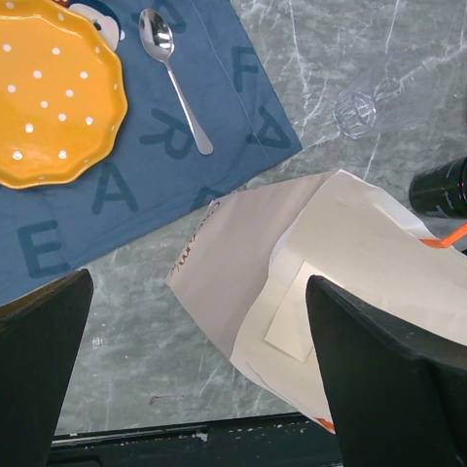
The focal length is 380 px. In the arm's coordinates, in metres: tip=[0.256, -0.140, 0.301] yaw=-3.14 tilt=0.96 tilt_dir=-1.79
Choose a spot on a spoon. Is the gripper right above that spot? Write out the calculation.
Spoon: at (157, 36)
Going straight down, the gripper lands at: (132, 262)
Error right in the picture ~ 0.017 m
Error up in the picture ~ 0.250 m
Picture right, in the arm's axes = (cos(yaw), sin(yaw)) = (cos(-3.14), sin(-3.14)) = (-1.000, -0.002)
Picture up, in the arm's axes = (-sin(yaw), cos(yaw)) = (0.002, -1.000)
Move = error right * picture right + error up * picture up = 0.017 * (-1.000, -0.002) + 0.250 * (0.002, -1.000) = (-0.017, -0.250) m
New position = tip + move = (0.256, -0.140) + (-0.017, -0.250) = (0.239, -0.390) m
Distance to move = sqrt((-0.017)**2 + (-0.250)**2) = 0.251 m
Lined up (within 0.02 m)? 0.251 >= 0.02, so no
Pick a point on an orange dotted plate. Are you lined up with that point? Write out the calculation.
Orange dotted plate: at (17, 82)
Going straight down, the gripper lands at: (132, 262)
Error right in the picture ~ -0.123 m
Error up in the picture ~ 0.185 m
Picture right, in the arm's axes = (cos(yaw), sin(yaw)) = (cos(-3.14), sin(-3.14)) = (-1.000, -0.002)
Picture up, in the arm's axes = (-sin(yaw), cos(yaw)) = (0.002, -1.000)
Move = error right * picture right + error up * picture up = -0.123 * (-1.000, -0.002) + 0.185 * (0.002, -1.000) = (0.123, -0.185) m
New position = tip + move = (0.256, -0.140) + (0.123, -0.185) = (0.379, -0.325) m
Distance to move = sqrt(0.123**2 + (-0.185)**2) = 0.222 m
Lined up (within 0.02 m)? 0.222 >= 0.02, so no
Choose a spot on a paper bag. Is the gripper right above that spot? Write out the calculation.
Paper bag: at (290, 238)
Going straight down, the gripper lands at: (132, 262)
Error right in the picture ~ 0.053 m
Error up in the picture ~ 0.019 m
Picture right, in the arm's axes = (cos(yaw), sin(yaw)) = (cos(-3.14), sin(-3.14)) = (-1.000, -0.002)
Picture up, in the arm's axes = (-sin(yaw), cos(yaw)) = (0.002, -1.000)
Move = error right * picture right + error up * picture up = 0.053 * (-1.000, -0.002) + 0.019 * (0.002, -1.000) = (-0.053, -0.019) m
New position = tip + move = (0.256, -0.140) + (-0.053, -0.019) = (0.203, -0.159) m
Distance to move = sqrt((-0.053)**2 + (-0.019)**2) = 0.056 m
Lined up (within 0.02 m)? 0.056 >= 0.02, so no
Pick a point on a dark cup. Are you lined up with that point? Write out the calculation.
Dark cup: at (454, 190)
Going straight down, the gripper lands at: (132, 262)
Error right in the picture ~ 0.356 m
Error up in the picture ~ 0.089 m
Picture right, in the arm's axes = (cos(yaw), sin(yaw)) = (cos(-3.14), sin(-3.14)) = (-1.000, -0.002)
Picture up, in the arm's axes = (-sin(yaw), cos(yaw)) = (0.002, -1.000)
Move = error right * picture right + error up * picture up = 0.356 * (-1.000, -0.002) + 0.089 * (0.002, -1.000) = (-0.356, -0.090) m
New position = tip + move = (0.256, -0.140) + (-0.356, -0.090) = (-0.100, -0.230) m
Distance to move = sqrt((-0.356)**2 + (-0.090)**2) = 0.367 m
Lined up (within 0.02 m)? 0.367 >= 0.02, so no
